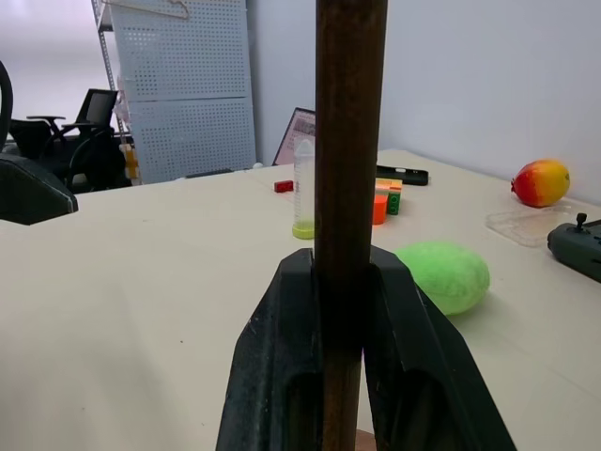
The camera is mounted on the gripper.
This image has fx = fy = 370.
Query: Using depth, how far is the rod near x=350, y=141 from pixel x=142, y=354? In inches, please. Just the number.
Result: 10.6
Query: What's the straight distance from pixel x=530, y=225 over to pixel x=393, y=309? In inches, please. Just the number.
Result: 20.1
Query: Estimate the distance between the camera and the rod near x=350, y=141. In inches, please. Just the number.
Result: 2.7
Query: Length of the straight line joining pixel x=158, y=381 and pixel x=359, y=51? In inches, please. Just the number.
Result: 10.2
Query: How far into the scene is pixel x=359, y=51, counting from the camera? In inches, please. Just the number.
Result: 2.5
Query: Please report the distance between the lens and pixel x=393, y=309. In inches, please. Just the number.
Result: 2.7
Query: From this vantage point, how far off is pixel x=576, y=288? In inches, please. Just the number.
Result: 13.9
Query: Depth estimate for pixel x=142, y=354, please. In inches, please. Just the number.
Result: 11.0
